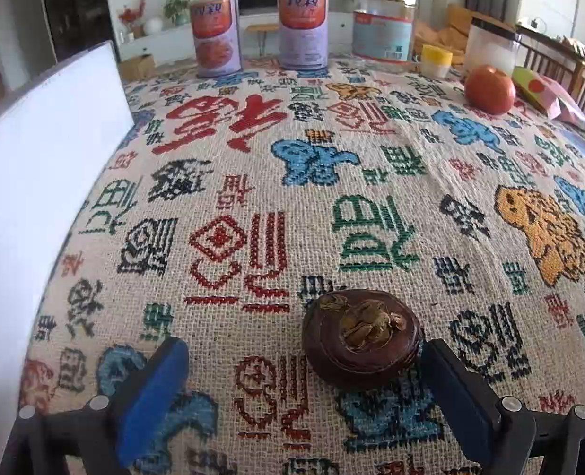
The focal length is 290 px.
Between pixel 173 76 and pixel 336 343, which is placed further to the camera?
pixel 173 76

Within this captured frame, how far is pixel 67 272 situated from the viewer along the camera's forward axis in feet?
0.46

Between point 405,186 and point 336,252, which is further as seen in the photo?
point 405,186

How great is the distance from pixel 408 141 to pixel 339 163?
6.7 centimetres

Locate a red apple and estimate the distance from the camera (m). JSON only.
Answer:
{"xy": [489, 89], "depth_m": 0.251}

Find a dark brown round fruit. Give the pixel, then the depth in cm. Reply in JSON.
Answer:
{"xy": [362, 339], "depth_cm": 9.0}

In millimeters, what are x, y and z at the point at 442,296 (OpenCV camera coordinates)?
(70, 27, 122)

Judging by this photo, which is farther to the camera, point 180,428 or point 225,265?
point 225,265

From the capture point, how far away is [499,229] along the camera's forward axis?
149 mm

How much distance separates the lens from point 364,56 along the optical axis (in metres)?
0.33

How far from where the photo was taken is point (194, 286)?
13.1cm

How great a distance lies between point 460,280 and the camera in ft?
0.42

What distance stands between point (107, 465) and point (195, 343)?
0.07 meters

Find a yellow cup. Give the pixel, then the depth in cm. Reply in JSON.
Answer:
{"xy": [437, 60], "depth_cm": 31.9}

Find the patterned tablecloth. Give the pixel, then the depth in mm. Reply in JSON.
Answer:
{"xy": [352, 174], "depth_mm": 181}

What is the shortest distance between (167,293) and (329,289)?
0.08m

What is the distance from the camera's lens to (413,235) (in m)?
0.15

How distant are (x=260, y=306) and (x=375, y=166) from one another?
0.12 m

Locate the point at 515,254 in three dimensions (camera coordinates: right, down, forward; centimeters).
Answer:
(13.1, 0.7, 13.5)

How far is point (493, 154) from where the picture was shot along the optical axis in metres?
0.21

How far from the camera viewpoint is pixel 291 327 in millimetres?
116

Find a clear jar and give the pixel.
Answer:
(383, 25)
